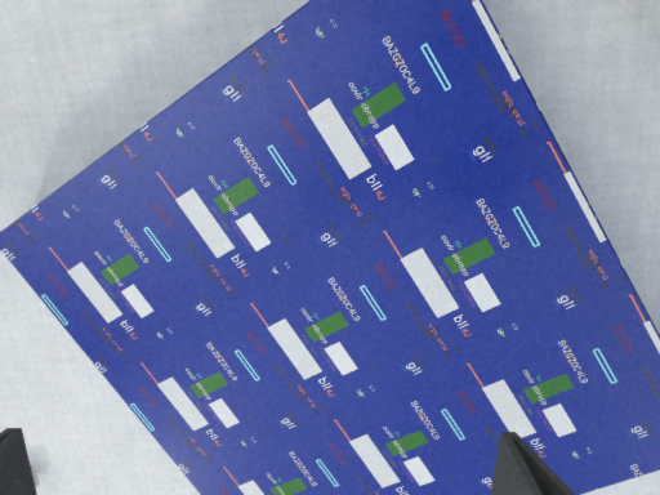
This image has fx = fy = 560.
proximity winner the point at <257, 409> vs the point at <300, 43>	The point at <300, 43>
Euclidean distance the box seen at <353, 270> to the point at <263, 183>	4.3 centimeters
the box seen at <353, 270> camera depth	19.7 centimeters
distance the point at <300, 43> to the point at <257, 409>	14.0 centimeters
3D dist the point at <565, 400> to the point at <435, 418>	4.7 centimeters
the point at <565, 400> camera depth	20.0 centimeters
